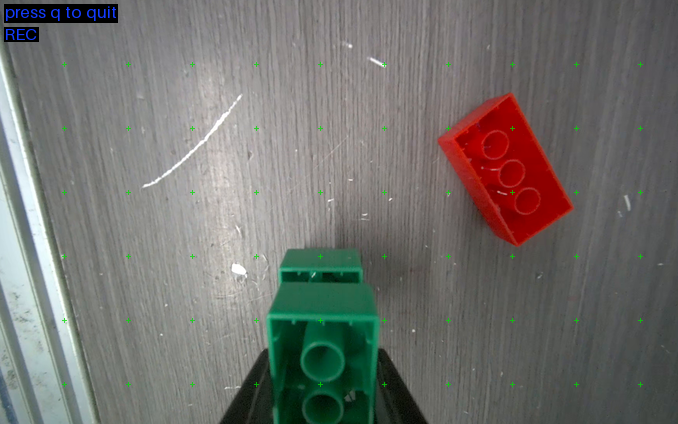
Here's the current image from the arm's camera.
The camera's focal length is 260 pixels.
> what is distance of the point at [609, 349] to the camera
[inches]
6.9 inches.
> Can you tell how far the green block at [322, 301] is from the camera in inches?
3.1 inches.
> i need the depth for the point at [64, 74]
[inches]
5.4 inches.
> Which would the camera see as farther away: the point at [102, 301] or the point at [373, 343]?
The point at [102, 301].
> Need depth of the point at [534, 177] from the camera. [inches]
5.3 inches.
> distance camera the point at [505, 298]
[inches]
6.6 inches.
